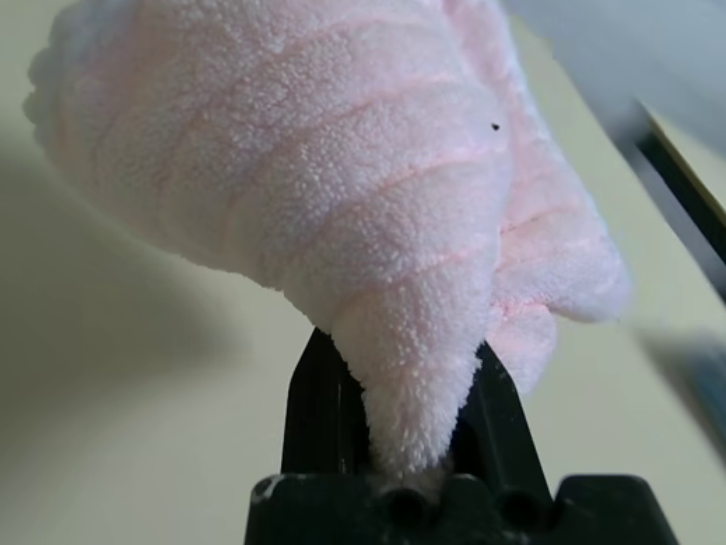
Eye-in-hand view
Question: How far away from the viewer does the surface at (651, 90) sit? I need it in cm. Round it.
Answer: 166cm.

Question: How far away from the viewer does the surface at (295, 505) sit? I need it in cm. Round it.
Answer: 6cm.

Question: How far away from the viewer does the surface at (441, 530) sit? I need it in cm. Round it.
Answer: 6cm.

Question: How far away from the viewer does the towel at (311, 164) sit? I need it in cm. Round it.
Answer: 9cm.

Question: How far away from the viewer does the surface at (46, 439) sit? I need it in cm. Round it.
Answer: 19cm.

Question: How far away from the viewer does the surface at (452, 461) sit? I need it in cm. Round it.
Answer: 9cm.

